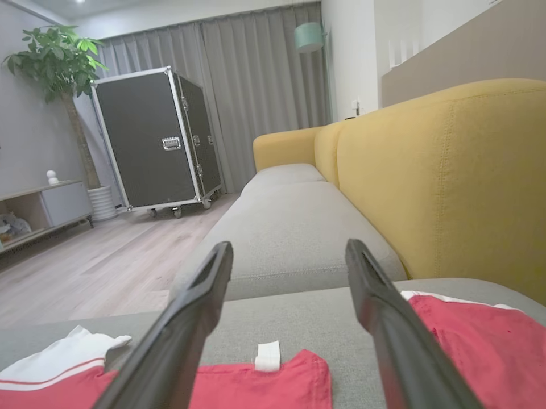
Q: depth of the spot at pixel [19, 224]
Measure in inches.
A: Approximately 90.0 in.
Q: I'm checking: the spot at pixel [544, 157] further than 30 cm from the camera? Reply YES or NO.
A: YES.
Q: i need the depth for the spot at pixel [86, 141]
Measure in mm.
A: Approximately 3157 mm.
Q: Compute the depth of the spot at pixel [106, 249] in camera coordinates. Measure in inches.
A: Approximately 82.7 in.
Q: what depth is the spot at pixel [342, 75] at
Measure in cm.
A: Approximately 268.5 cm.
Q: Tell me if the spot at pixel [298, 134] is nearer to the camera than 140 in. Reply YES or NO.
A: YES.
